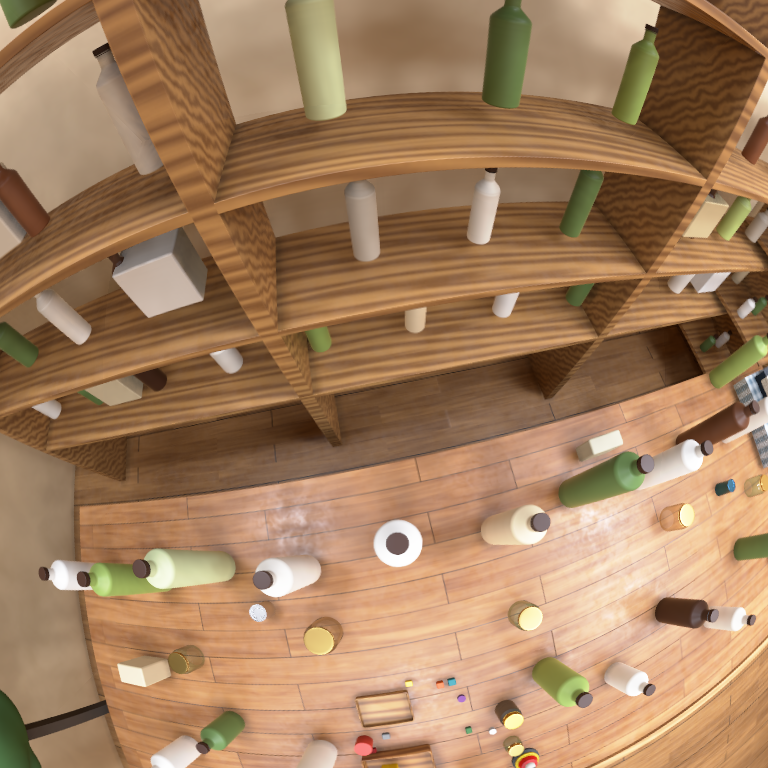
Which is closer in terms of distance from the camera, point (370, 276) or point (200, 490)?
point (370, 276)

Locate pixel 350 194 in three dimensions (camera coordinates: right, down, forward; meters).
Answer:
(-0.085, -0.481, 0.821)

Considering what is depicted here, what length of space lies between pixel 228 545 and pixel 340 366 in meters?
0.84

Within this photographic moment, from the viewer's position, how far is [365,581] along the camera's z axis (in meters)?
1.07

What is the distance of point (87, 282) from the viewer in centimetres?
136.7

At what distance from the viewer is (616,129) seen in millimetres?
725

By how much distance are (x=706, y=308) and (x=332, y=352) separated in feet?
7.40

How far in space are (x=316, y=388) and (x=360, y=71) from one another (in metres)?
1.24

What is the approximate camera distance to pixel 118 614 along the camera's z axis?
982 millimetres

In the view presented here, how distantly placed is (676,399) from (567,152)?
4.211 ft

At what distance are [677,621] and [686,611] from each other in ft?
0.21

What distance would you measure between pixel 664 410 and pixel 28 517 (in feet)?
12.45

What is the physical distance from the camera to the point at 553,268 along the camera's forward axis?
107.4 cm

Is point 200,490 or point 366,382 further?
point 200,490

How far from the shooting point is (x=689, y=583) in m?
0.93

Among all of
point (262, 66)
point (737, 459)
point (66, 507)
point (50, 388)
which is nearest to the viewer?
point (262, 66)

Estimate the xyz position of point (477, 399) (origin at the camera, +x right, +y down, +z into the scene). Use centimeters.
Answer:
(59.5, 9.9, 222.6)

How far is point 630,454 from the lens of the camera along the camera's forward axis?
2.620ft

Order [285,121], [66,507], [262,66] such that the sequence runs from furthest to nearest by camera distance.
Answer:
[66,507] > [262,66] > [285,121]

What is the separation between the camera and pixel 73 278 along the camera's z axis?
1305 millimetres

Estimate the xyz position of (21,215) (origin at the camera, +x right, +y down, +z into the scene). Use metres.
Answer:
(-0.937, -0.436, 0.506)

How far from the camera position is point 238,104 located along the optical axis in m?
0.91

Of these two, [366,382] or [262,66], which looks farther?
[366,382]
